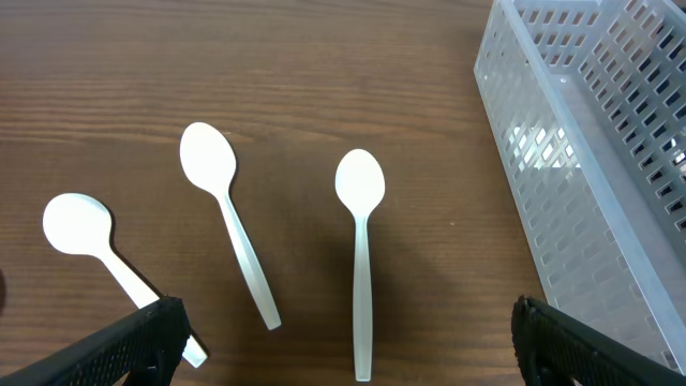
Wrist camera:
Operator: Scanning the photo from top to bottom, do you reach the white spoon @ 77,220 before the white utensil @ 208,159?
Robot: no
Operator: If this photo were rotated a quarter turn clockwise, would the white spoon @ 77,220 end up below or above the white utensil @ 208,159?
Robot: above
Operator: If the picture were mirrored vertically, on which side of the white spoon @ 77,220 would the white utensil @ 208,159 show up, right or left?
Robot: right
